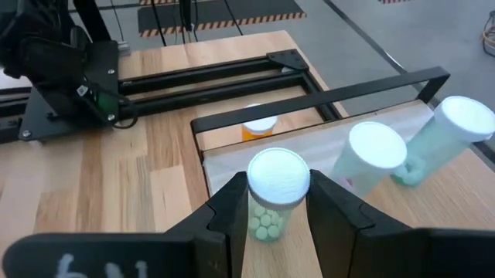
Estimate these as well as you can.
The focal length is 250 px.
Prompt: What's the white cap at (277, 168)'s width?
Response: 2.4 centimetres

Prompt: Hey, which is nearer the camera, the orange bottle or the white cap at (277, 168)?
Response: the white cap

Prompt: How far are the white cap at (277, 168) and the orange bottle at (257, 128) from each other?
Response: 20.4 centimetres

